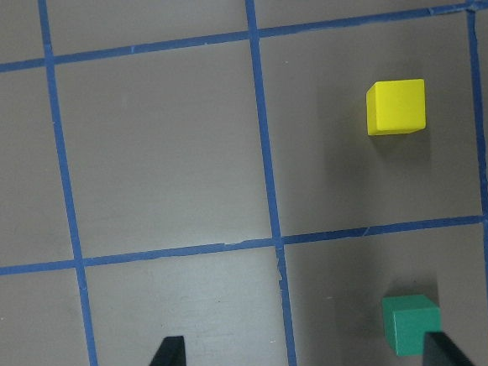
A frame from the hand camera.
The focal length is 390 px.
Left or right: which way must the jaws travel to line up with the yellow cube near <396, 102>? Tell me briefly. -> Compared with the jaws, the yellow cube near <396, 102> is off to the right.
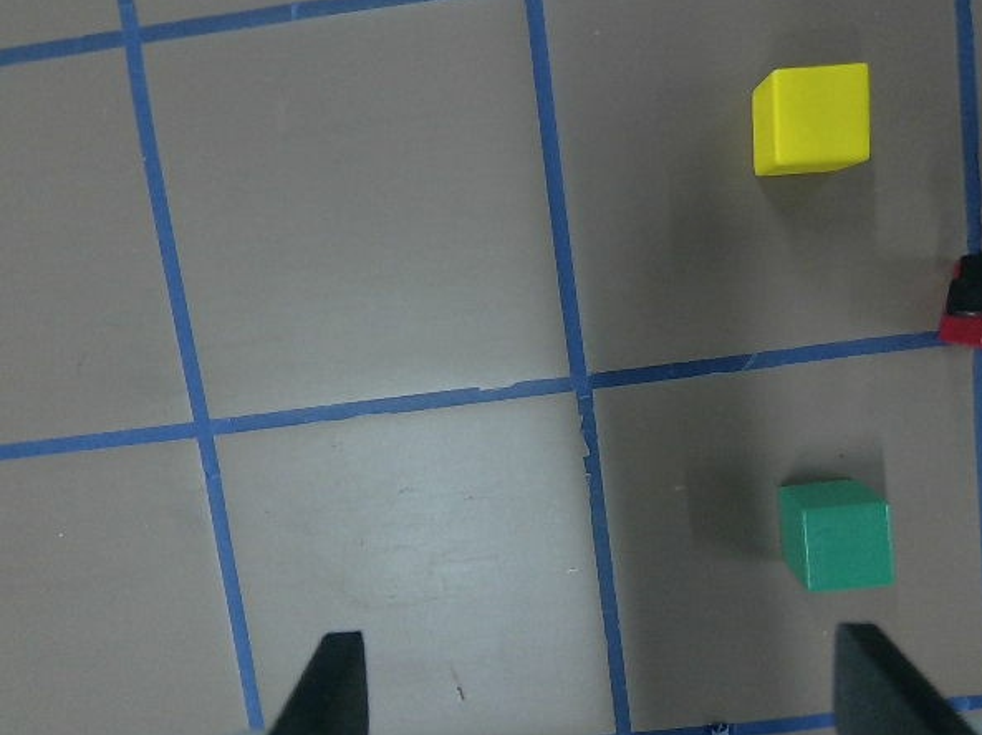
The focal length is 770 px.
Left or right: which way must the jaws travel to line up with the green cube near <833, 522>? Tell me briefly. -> Compared with the jaws, the green cube near <833, 522> is off to the right.
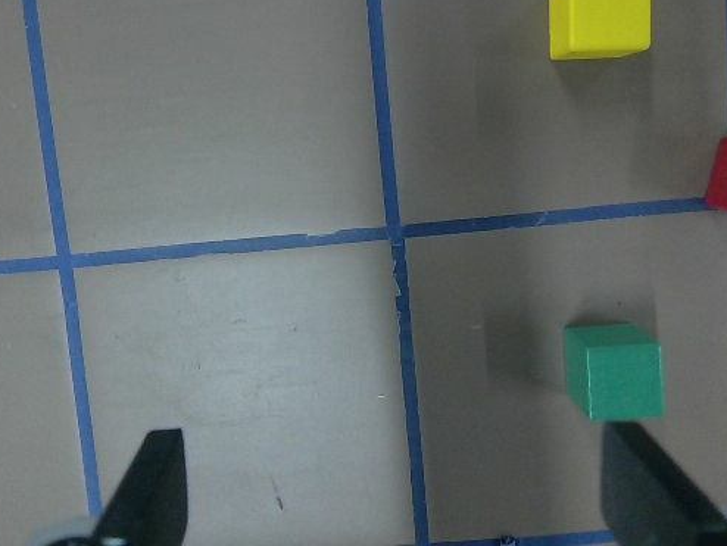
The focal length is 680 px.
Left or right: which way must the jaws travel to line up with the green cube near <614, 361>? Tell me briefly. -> Compared with the jaws, the green cube near <614, 361> is off to the right.
